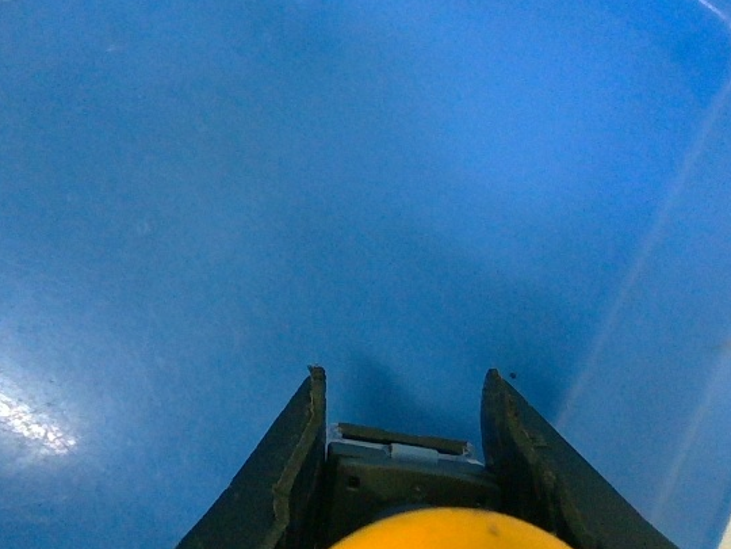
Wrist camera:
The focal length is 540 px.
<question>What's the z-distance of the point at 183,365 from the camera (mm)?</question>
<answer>116 millimetres</answer>
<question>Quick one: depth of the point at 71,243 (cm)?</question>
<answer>11.8 centimetres</answer>
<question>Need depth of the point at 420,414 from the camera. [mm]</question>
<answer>121 millimetres</answer>
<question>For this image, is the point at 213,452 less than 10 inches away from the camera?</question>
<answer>Yes</answer>
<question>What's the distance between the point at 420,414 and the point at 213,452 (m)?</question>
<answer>0.045 metres</answer>
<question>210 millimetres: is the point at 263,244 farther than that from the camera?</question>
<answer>No</answer>
